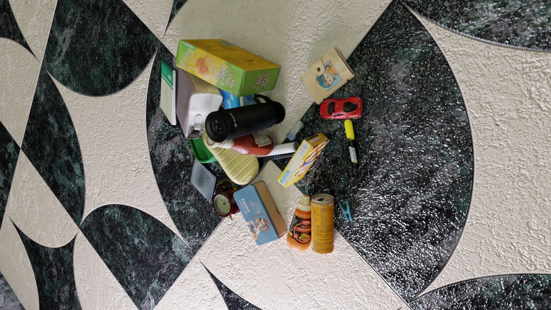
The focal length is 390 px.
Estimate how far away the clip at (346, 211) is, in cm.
98.1
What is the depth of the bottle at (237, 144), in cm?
96.4
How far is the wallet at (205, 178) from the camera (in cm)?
121.0
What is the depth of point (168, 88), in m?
1.14
